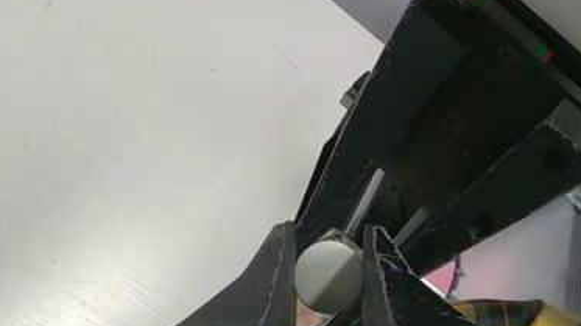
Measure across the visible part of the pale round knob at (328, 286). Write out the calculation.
Real size ≈ 1.5 cm
Edges: (328, 240), (328, 312)
Size in pixels = 312 − 240 = 72 px
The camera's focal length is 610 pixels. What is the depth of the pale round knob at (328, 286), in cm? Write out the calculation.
Distance from the camera = focal length × real size / size in pixels = 610 × 1.5 / 72 = 12.7 cm
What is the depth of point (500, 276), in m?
0.753
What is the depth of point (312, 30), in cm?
77.8
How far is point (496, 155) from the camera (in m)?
0.201
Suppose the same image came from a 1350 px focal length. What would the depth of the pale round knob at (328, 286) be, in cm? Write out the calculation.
Distance from the camera = focal length × real size / size in pixels = 1350 × 1.5 / 72 = 28.1 cm
